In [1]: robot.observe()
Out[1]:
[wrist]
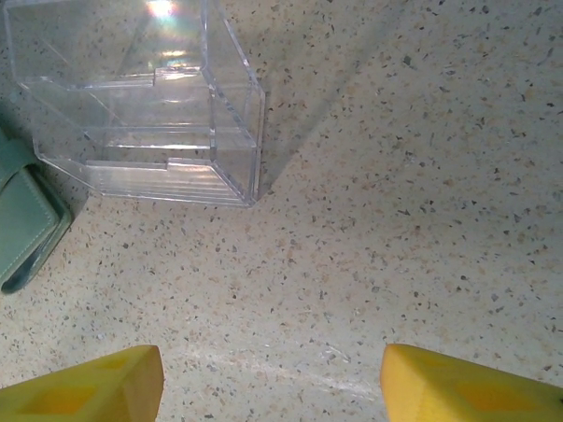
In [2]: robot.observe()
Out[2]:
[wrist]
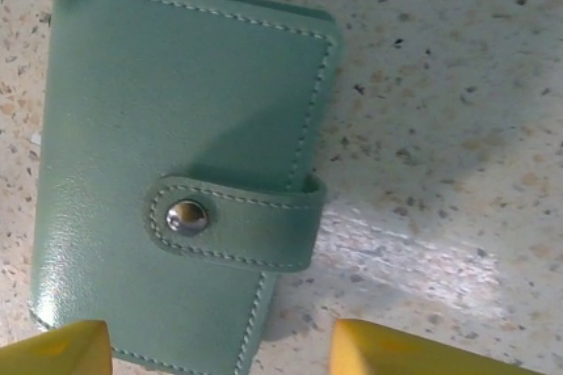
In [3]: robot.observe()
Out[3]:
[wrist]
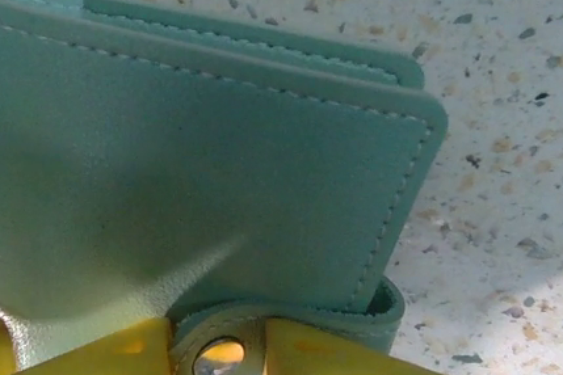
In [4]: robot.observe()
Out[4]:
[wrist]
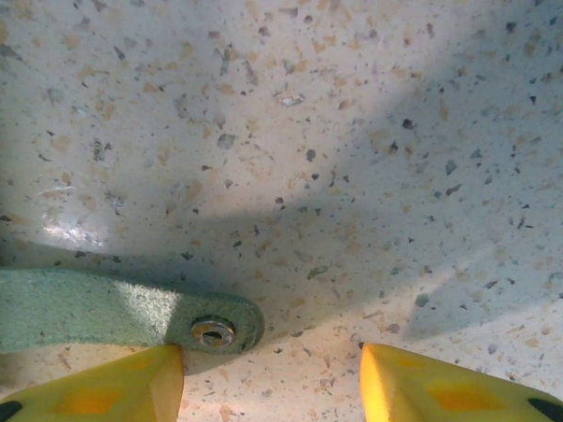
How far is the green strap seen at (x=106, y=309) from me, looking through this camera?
0.085 meters
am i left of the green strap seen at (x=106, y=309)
no
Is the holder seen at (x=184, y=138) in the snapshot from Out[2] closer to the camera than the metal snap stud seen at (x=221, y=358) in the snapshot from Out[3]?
no
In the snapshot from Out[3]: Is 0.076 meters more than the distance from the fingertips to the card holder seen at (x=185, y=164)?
yes
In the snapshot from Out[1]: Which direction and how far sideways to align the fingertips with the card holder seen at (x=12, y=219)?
left: 0.168 meters
